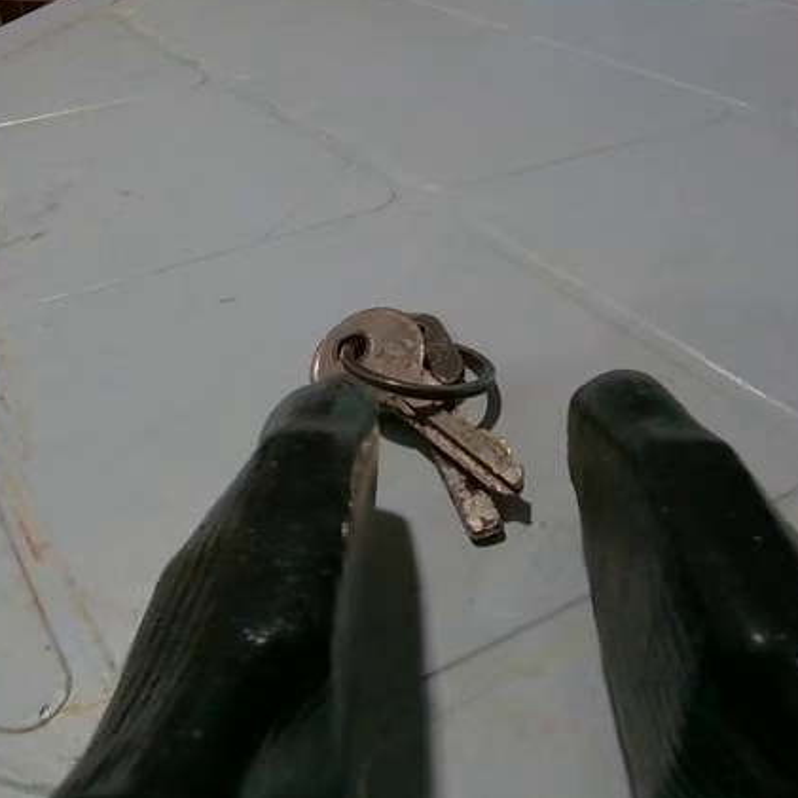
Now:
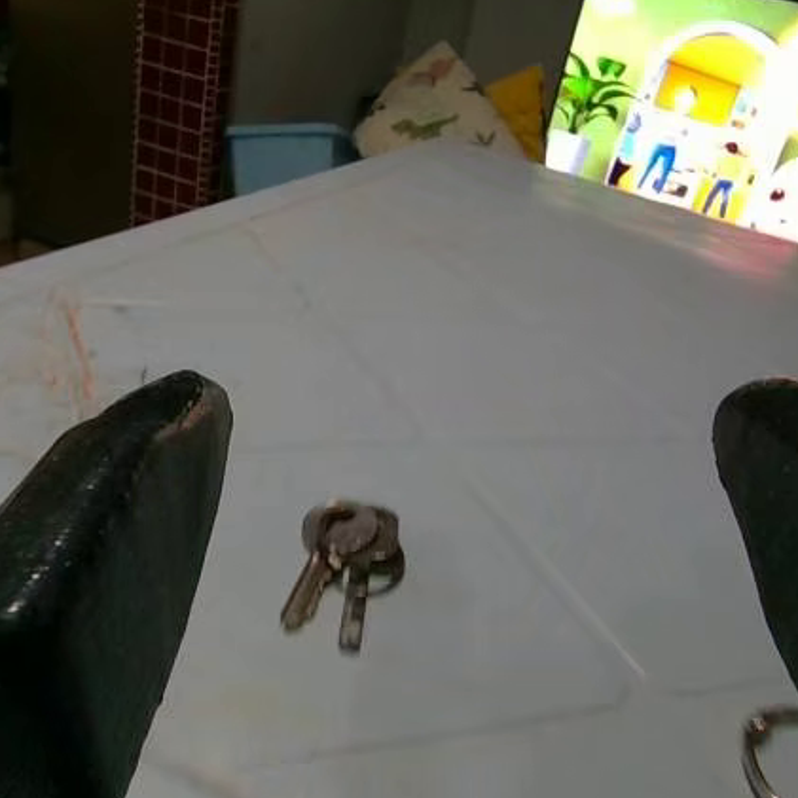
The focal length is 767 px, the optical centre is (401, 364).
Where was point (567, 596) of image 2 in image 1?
[670, 346]
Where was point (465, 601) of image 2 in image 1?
[527, 394]
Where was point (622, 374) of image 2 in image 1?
[637, 59]
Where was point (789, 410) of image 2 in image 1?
on the gripper
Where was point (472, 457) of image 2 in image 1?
[477, 202]
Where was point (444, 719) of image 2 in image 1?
[550, 582]
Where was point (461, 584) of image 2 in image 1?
[514, 371]
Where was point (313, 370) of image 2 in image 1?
[231, 151]
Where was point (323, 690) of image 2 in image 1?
hidden
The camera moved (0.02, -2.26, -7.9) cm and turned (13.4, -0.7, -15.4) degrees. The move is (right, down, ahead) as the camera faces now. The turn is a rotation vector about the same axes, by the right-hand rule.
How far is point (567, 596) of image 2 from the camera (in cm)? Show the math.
In image 1: (670, 346)
Lens distortion: small
With the camera's turn undone = (670, 346) rotated by (-13.4, 0.7, 15.4) degrees = (660, 603)
Disparity in x = 660 - 567 = 93 px
Pixels from centre = 660 - 401 = 259 px
Depth = (focal length * move right - pixels from centre * move ahead) / disparity = (767 * 0.02 - 259 * (-7.9)) / 93 = (15.34 - (-2046.1)) / 93 = 2061.44 / 93 = 22.2 cm
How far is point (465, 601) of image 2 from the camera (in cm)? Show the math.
In image 1: (527, 394)
Lens distortion: small
With the camera's turn undone = (527, 394) rotated by (-13.4, 0.7, 15.4) degrees = (504, 613)
Disparity in x = 504 - 465 = 39 px
Pixels from centre = 504 - 401 = 103 px
Depth = (focal length * move right - pixels from centre * move ahead) / disparity = (767 * 0.02 - 103 * (-7.9)) / 39 = (15.34 - (-813.7)) / 39 = 829.04 / 39 = 21.3 cm
